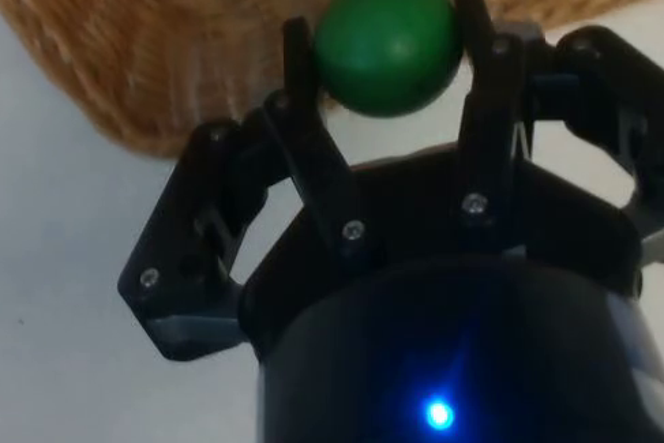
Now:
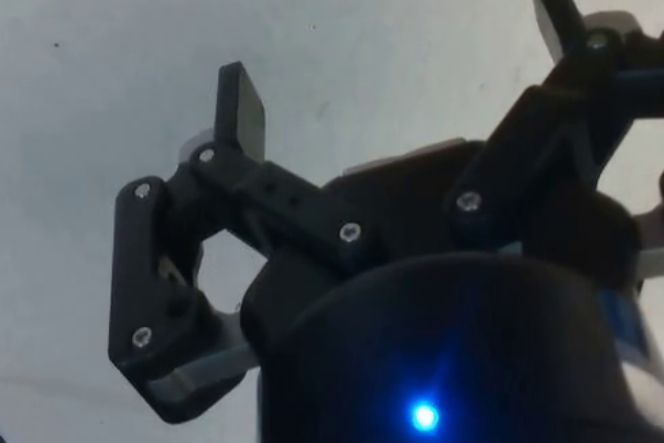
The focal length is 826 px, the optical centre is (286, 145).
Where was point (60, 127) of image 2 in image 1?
[35, 378]
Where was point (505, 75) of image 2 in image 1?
hidden
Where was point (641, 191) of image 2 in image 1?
hidden
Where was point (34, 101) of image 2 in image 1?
[10, 360]
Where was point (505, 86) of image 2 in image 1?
hidden
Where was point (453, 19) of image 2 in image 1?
hidden
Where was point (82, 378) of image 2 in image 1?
out of view
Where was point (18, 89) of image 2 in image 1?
out of view
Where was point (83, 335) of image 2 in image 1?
out of view
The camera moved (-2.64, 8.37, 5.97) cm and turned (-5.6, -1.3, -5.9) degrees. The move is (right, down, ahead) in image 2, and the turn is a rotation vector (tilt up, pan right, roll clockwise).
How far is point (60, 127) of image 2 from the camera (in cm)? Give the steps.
In image 1: (35, 378)
Lens distortion: small
With the camera's turn undone = (35, 378) rotated by (5.6, 1.3, 5.9) degrees = (42, 267)
Shift in y = 267 - 127 = 140 px
Pixels from centre = 267 - 145 = 122 px
Depth = (focal length * move down - pixels from centre * move ahead) / shift = (826 * 8.37 - 122 * 5.97) / 140 = (6913.62 - 728.34) / 140 = 6185.28 / 140 = 44.2 cm
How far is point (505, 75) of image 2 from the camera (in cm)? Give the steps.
In image 1: hidden, so can't triangulate
Depth: about 41.4 cm
